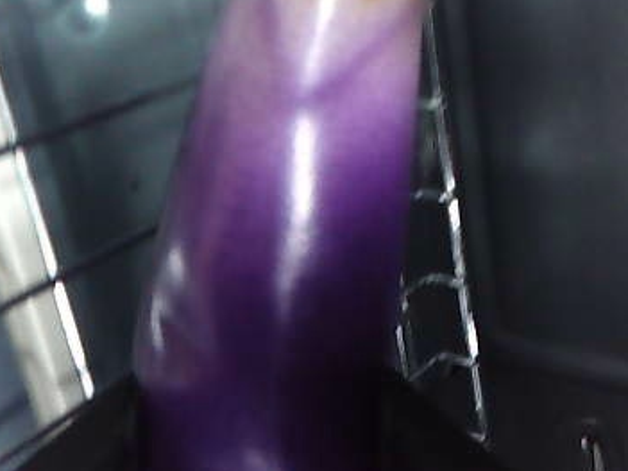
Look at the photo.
Q: The eggplant at pixel column 283, row 317 is how far from the camera?
A: 97 mm
Q: Determine the distance from the spot at column 349, row 138 to the eggplant at pixel column 283, row 317.
A: 23 mm
Q: What's the z-distance of the spot at column 145, row 425 from the camera?
A: 107 mm
Q: The spot at column 510, row 368 vs the spot at column 374, row 187, which is nearer the lens?
A: the spot at column 374, row 187
Q: Do you think the spot at column 553, row 65 or the spot at column 364, row 239 is closer to the camera?
A: the spot at column 364, row 239
